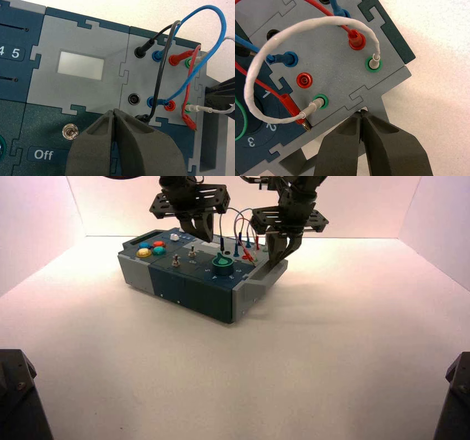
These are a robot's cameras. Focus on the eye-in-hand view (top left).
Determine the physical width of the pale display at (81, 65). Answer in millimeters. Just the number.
24
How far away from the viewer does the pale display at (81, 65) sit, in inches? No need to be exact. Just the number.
7
